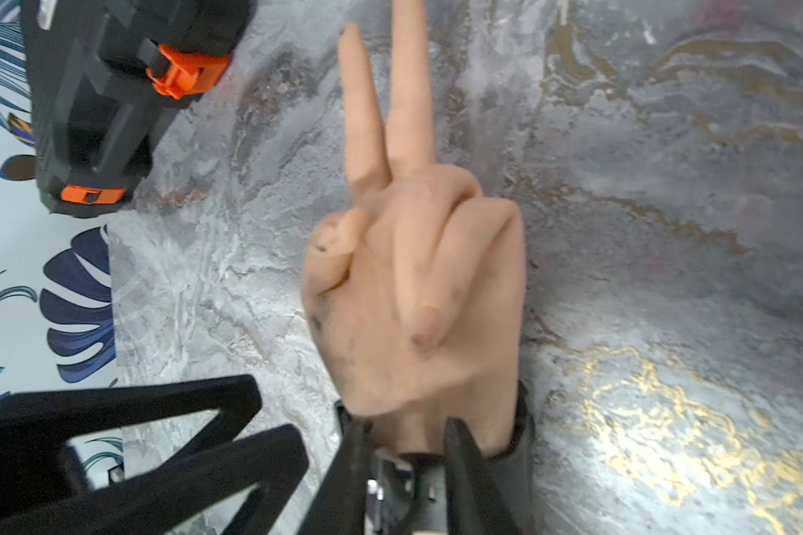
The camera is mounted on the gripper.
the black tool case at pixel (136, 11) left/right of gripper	left
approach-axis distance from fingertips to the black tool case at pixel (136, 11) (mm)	202
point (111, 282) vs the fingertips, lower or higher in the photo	higher
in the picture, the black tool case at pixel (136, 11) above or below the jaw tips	above
